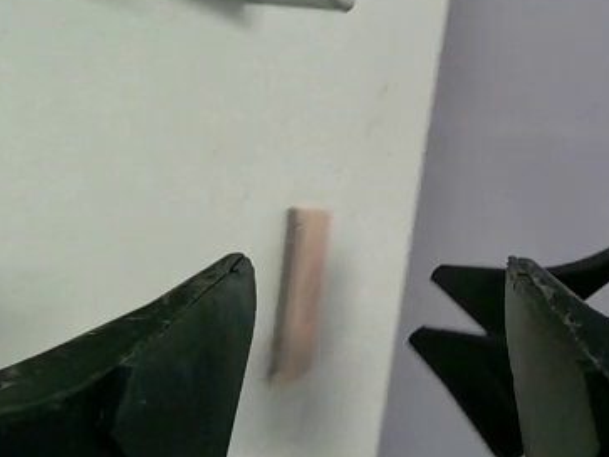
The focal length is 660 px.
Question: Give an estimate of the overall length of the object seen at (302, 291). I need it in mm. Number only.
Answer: 103

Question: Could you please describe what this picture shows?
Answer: A blurry close-up looks down past dark gripper fingers at a pale surface with a small block-like piece lying on it, beside a greyish-purple area with black pointed shapes.

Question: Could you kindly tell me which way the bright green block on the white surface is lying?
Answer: It's pinkish-tan, not green, and lies roughly upright in the picture.

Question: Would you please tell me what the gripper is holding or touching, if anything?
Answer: The gripper doesn't appear to be holding anything, as its fingers are open.

